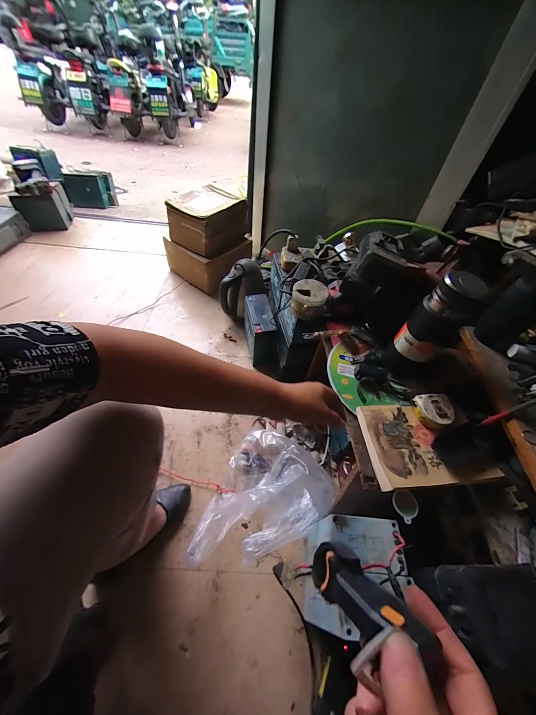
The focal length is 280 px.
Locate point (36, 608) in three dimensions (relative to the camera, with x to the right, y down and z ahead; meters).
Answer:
(-0.245, 0.266, 0.291)

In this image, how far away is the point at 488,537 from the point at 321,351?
464mm

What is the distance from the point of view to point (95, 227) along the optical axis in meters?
1.474

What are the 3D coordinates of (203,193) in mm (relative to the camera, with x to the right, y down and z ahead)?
(-258, -652, 1094)

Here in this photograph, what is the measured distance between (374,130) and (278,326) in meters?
0.746

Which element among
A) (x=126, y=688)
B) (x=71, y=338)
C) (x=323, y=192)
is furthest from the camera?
(x=323, y=192)

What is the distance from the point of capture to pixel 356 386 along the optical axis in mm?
583

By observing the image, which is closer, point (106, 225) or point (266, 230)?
point (266, 230)

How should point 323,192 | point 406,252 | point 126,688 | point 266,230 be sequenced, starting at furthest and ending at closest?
point 266,230 → point 323,192 → point 406,252 → point 126,688

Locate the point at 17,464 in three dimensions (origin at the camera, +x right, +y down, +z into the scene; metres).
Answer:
(-0.261, 0.111, 0.287)

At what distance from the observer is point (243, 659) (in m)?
0.527

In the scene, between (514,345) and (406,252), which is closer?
(514,345)

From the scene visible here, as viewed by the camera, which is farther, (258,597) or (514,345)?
(258,597)

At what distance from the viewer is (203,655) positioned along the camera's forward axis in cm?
52.3

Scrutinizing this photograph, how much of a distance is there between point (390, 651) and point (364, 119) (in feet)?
4.116

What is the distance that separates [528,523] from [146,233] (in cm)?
174.6

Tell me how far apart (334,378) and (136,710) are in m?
0.678

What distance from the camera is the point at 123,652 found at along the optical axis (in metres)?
0.514

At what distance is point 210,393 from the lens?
336 mm

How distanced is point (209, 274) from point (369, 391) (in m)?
0.774

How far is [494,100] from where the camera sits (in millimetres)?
532

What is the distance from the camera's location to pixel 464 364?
0.572 meters

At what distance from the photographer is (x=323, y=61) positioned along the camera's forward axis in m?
0.833
